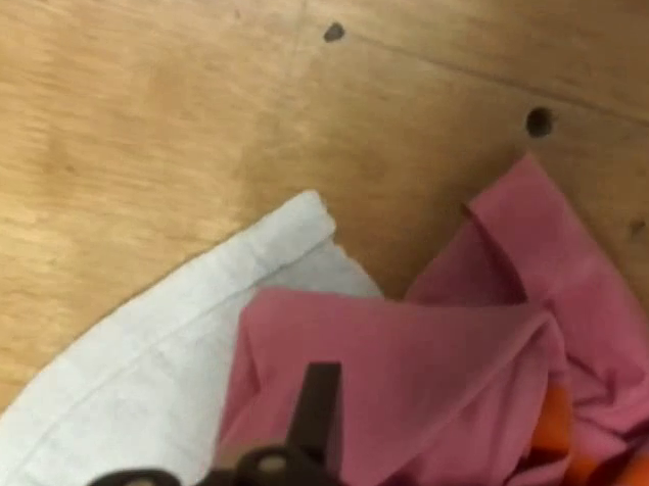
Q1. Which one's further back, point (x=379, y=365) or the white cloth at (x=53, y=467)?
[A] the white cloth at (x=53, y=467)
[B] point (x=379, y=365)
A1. [A] the white cloth at (x=53, y=467)

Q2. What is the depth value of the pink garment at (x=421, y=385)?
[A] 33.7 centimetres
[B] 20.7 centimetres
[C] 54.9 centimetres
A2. [B] 20.7 centimetres

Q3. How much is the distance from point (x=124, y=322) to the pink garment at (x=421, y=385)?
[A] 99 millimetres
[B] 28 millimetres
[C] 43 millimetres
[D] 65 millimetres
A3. [A] 99 millimetres

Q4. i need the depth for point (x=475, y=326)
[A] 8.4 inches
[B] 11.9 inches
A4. [A] 8.4 inches

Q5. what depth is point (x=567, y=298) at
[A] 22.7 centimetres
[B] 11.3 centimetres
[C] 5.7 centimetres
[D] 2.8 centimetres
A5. [A] 22.7 centimetres

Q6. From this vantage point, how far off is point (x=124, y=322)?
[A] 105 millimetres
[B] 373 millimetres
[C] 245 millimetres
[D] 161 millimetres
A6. [C] 245 millimetres

